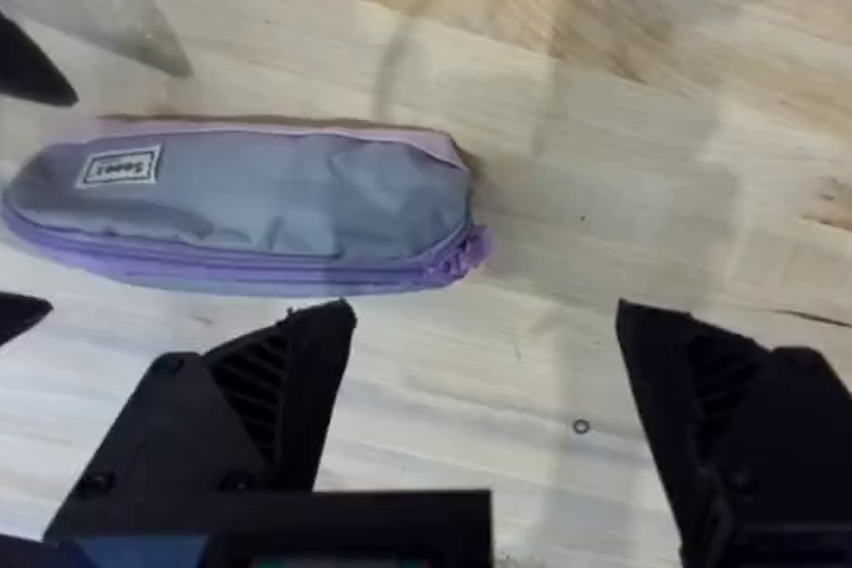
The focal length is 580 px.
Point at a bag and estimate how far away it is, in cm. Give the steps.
Pixel: (239, 205)
Opposite edges: (0, 201), (470, 210)
Span in the image = √((470 - 0)² + (210 - 201)²) = 470 px
True span ≈ 21.6 cm
Distance = focal length × true span / span in the image = 580 × 21.6 / 470 = 26.7 cm
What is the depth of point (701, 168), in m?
0.33
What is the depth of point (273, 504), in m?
0.10
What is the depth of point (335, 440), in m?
0.41
